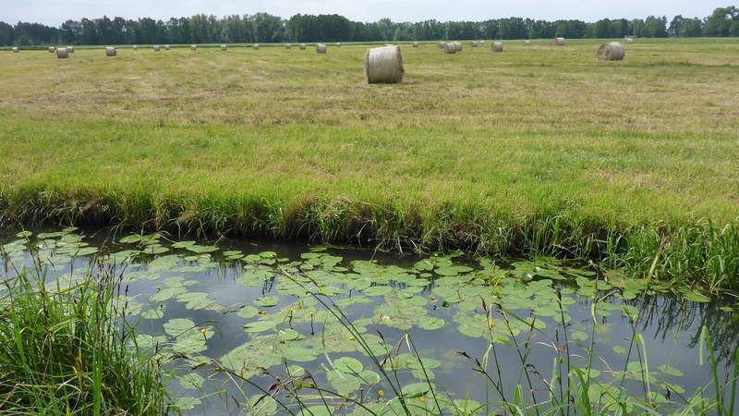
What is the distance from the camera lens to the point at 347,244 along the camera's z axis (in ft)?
19.5

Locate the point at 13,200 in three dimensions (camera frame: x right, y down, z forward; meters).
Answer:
(-3.98, -0.09, 6.64)

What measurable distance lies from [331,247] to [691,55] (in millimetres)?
34691

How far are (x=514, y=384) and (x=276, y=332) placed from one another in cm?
159

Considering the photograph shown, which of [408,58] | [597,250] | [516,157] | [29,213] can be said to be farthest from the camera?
[408,58]

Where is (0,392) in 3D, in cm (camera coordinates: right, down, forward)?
(-179, 89, 288)

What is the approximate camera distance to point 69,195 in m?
6.57

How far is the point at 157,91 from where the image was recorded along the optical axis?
644 inches

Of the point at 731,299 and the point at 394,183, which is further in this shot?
the point at 394,183

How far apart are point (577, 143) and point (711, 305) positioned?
15.0ft

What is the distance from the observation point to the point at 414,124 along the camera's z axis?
423 inches

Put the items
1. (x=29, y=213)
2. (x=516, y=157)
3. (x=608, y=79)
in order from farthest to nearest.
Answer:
(x=608, y=79), (x=516, y=157), (x=29, y=213)

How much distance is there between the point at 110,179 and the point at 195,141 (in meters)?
2.50

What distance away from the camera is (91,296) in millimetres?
3139

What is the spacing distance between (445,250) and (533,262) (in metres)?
0.83

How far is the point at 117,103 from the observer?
1378 cm

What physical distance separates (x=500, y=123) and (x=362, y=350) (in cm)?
787

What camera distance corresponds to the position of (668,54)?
1396 inches

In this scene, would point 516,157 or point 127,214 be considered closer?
point 127,214

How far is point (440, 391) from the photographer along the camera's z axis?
3381 mm

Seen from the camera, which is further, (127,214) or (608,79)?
(608,79)

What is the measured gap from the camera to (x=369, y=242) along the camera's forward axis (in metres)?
5.95

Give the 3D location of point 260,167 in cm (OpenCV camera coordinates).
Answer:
(-140, -52, 768)
